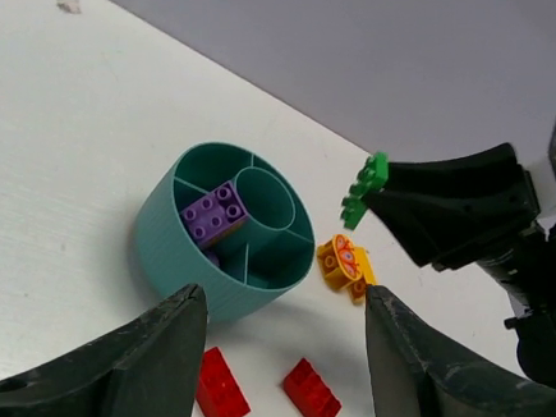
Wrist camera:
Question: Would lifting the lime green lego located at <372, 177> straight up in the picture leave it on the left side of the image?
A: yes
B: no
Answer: B

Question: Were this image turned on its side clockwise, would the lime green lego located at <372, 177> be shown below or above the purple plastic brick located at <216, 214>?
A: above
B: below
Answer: B

